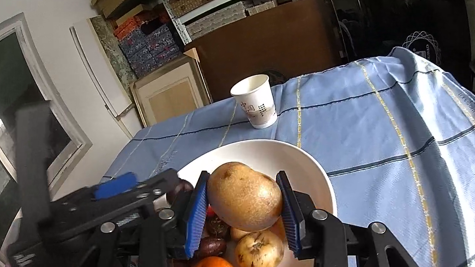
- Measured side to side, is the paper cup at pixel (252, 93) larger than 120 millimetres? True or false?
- false
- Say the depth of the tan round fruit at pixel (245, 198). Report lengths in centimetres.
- 9.2 centimetres
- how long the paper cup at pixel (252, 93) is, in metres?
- 0.102 metres
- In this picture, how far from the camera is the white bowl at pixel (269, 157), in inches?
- 11.1 inches
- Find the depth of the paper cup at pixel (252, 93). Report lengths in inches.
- 13.2 inches
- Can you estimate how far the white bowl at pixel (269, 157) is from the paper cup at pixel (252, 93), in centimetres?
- 11.4 centimetres
